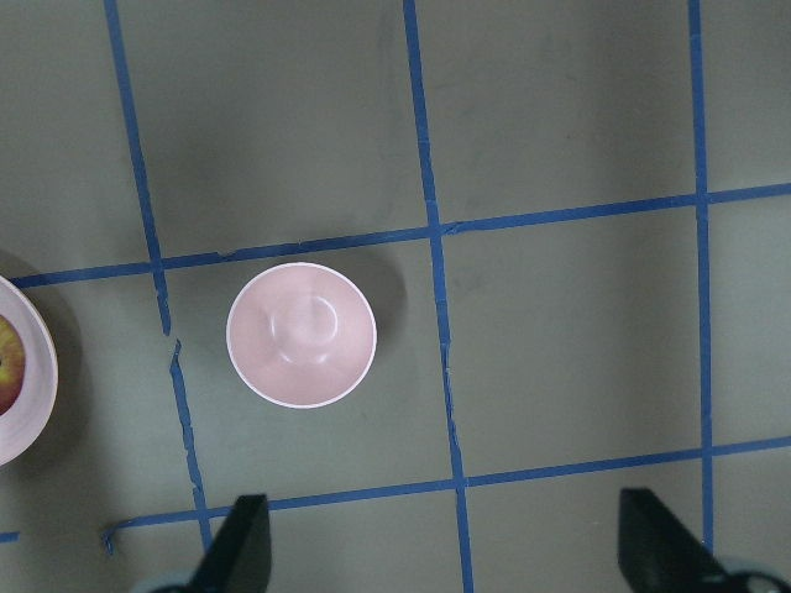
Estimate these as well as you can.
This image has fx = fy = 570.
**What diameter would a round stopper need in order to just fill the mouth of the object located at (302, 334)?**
Approx. 107mm.

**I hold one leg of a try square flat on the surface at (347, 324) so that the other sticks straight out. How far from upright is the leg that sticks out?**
Approx. 32 deg.

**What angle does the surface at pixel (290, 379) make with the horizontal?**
Approx. 61 deg.

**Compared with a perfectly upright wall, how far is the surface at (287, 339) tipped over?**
Approx. 82 deg.

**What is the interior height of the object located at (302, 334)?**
Approx. 45mm.

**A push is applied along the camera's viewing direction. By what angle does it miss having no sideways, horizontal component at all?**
Approx. 9 deg.

